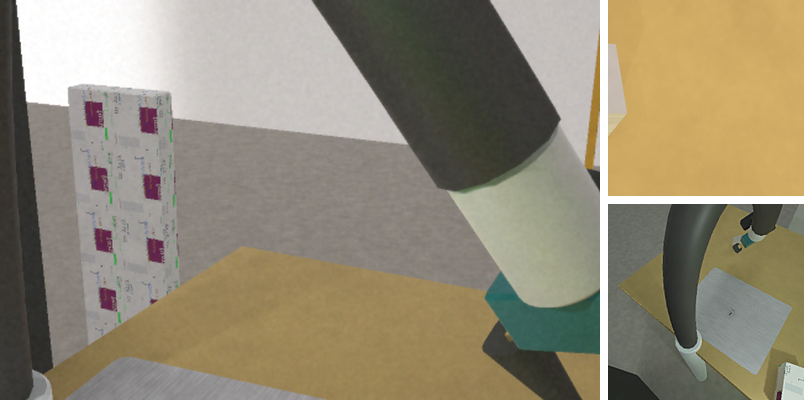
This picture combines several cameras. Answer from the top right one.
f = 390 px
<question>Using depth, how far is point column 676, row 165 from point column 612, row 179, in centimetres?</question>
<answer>3.9 cm</answer>
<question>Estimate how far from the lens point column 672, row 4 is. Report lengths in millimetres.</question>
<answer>276 mm</answer>
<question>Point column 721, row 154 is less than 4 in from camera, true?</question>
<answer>No</answer>
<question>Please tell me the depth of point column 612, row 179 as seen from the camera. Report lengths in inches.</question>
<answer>7.7 in</answer>
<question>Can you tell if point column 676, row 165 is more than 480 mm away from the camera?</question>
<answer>No</answer>
